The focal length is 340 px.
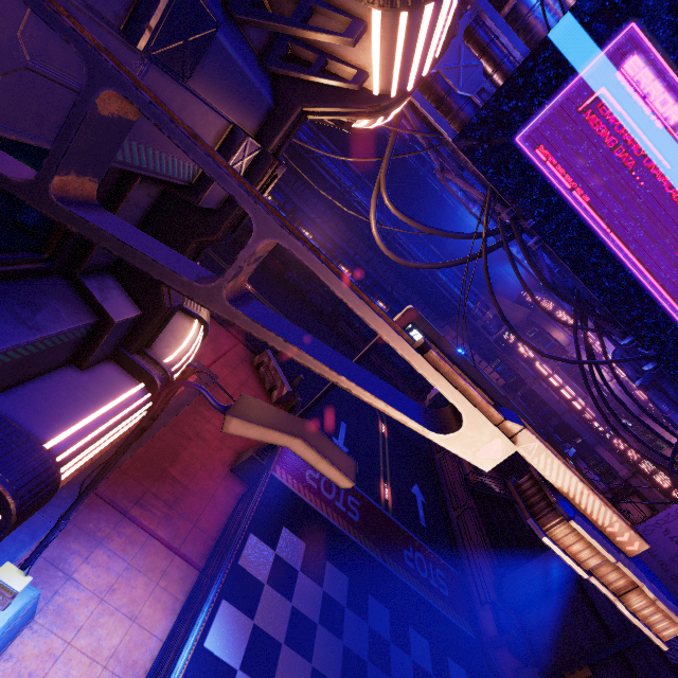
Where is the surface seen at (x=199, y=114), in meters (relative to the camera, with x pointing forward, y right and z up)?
(2.40, -0.99, 1.59)

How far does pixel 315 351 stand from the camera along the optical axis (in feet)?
3.63

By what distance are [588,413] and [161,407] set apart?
40.0m

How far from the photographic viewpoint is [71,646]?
5.48 m

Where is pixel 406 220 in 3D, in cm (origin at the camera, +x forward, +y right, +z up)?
(971, 193, 338)

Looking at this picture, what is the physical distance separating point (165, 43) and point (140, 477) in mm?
9068

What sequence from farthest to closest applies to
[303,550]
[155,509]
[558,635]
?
[558,635] > [303,550] > [155,509]

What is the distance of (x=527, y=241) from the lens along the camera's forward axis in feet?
36.7

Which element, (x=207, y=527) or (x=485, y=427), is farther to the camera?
(x=207, y=527)

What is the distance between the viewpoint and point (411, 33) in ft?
6.98

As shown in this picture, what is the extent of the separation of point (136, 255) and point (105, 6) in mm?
1261

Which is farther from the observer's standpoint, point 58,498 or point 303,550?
point 303,550

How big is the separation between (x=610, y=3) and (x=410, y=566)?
17.1 meters

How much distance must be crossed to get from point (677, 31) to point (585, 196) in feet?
9.81

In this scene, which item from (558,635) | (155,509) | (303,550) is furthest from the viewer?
(558,635)

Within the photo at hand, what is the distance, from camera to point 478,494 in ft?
78.3

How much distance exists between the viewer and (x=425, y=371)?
1.03 m

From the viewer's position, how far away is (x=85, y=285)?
3.38 m

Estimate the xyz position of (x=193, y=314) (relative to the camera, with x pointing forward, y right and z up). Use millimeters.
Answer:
(5938, -2551, 436)

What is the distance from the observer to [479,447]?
1087 millimetres

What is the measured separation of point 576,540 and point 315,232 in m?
32.2

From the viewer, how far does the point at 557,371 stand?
32688 mm

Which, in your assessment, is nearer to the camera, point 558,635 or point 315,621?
point 315,621
